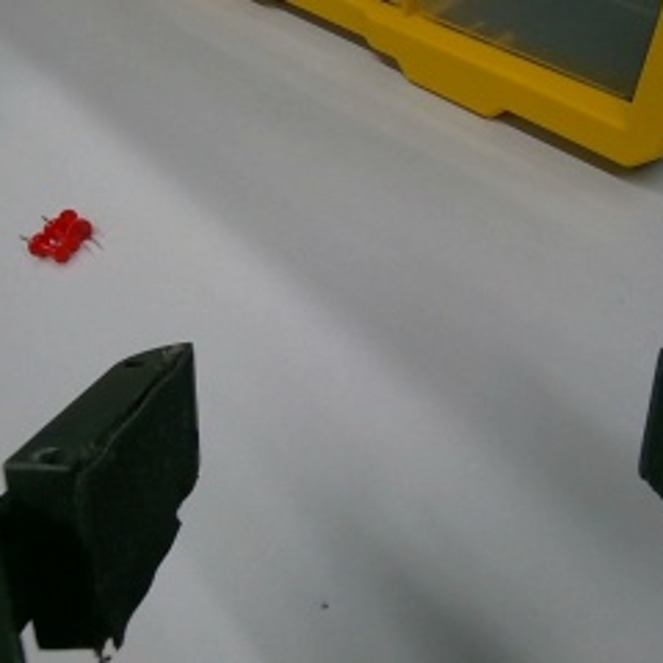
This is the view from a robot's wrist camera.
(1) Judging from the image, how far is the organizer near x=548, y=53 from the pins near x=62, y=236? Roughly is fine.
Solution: 21 centimeters
